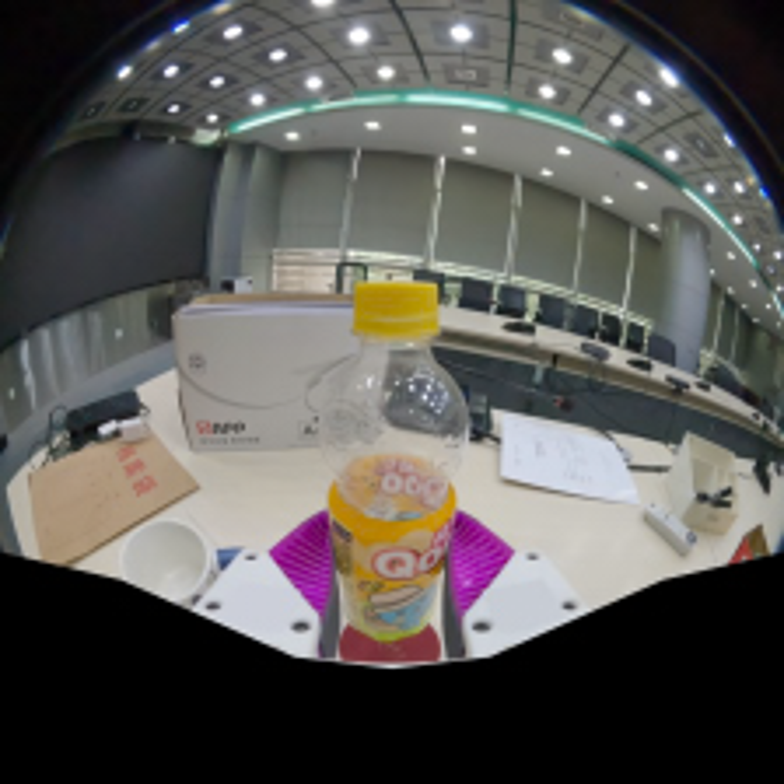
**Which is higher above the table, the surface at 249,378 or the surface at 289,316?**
surface at 289,316

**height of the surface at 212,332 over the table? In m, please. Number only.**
0.195

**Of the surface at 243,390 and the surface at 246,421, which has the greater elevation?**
surface at 243,390

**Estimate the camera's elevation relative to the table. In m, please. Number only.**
0.286

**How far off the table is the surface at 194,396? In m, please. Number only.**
0.102

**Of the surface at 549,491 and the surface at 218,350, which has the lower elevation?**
surface at 549,491

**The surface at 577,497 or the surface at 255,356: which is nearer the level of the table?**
surface at 577,497

